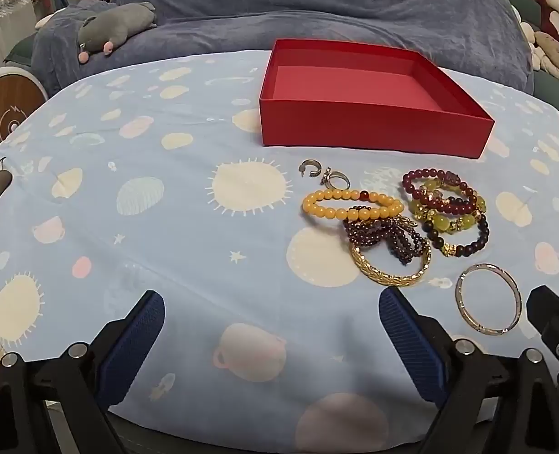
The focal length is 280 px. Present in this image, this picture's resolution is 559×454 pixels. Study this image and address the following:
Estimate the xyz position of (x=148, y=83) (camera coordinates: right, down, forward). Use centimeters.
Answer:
(-22.2, -24.1, 39.4)

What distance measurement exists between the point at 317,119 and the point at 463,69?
38.44 inches

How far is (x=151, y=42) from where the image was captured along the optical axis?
0.802 meters

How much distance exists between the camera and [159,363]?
0.133 meters

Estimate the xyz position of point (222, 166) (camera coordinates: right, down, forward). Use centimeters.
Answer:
(-5.0, -5.3, 24.0)

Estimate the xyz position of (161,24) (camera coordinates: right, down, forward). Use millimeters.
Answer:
(-607, -1037, 1076)

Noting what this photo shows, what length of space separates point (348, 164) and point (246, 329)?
0.164 m

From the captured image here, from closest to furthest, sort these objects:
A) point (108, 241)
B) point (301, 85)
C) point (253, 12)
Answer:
point (108, 241) → point (301, 85) → point (253, 12)

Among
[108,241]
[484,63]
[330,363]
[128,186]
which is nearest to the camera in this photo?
[330,363]

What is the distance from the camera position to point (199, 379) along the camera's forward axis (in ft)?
0.425

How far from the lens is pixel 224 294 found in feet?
0.537

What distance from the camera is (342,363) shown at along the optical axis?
13.5 centimetres

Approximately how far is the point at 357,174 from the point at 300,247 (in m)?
0.090

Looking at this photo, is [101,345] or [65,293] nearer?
[101,345]

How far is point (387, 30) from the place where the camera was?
805 millimetres

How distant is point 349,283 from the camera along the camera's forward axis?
6.58 inches

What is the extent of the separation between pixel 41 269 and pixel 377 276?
253 mm

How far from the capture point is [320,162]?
0.793ft

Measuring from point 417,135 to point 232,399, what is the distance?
10.15 inches

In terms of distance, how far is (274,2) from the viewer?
0.967 metres

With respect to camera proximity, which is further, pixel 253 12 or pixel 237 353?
pixel 253 12

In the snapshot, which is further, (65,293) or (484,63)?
(484,63)

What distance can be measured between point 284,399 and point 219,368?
38 mm
